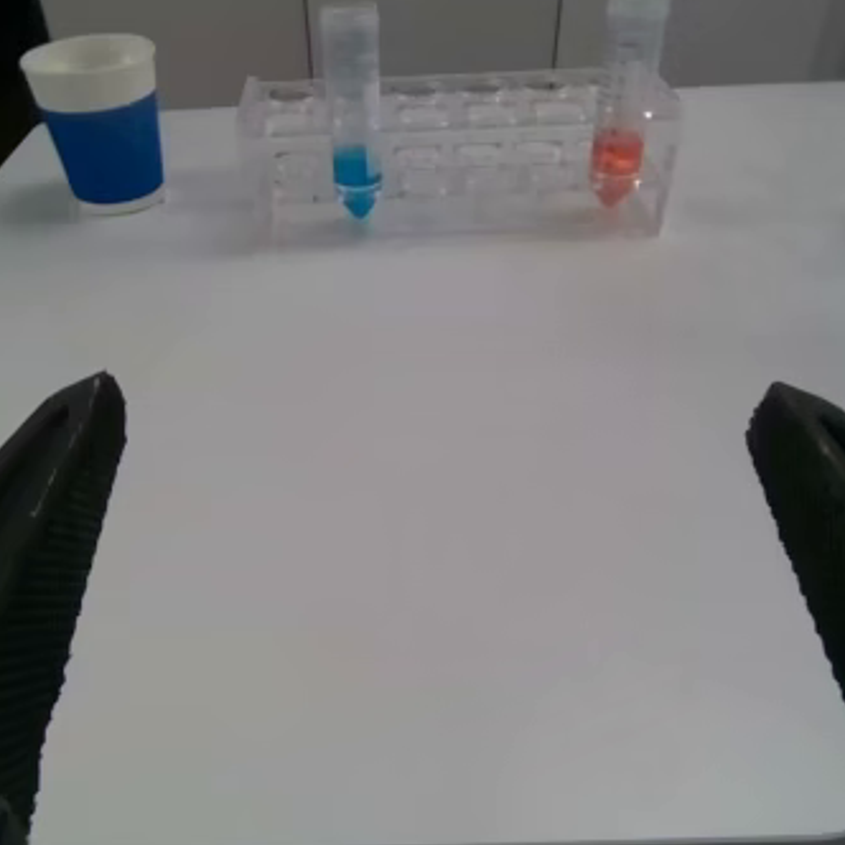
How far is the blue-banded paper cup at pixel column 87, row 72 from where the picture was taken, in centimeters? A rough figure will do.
about 46 cm
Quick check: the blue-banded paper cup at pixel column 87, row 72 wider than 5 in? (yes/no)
no
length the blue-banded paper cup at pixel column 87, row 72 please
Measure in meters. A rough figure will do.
about 0.11 m
